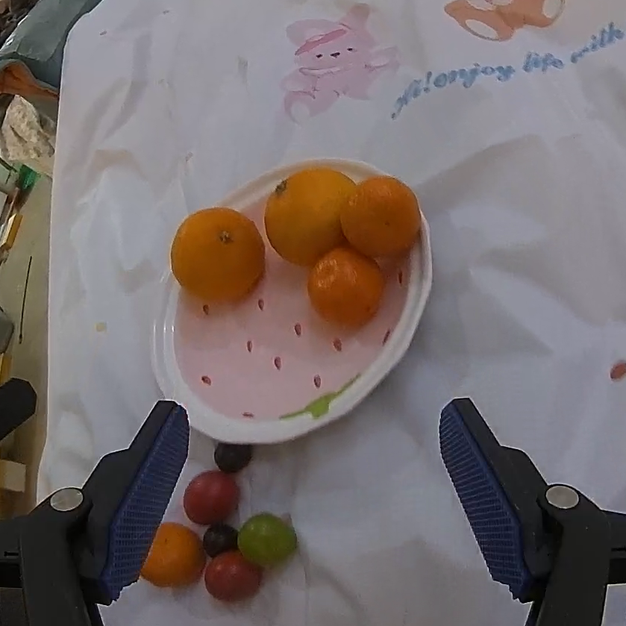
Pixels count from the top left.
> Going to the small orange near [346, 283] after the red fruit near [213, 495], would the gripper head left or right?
right
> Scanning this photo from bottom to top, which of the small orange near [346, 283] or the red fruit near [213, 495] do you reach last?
the small orange
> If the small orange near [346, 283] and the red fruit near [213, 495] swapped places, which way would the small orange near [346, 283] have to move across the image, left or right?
left
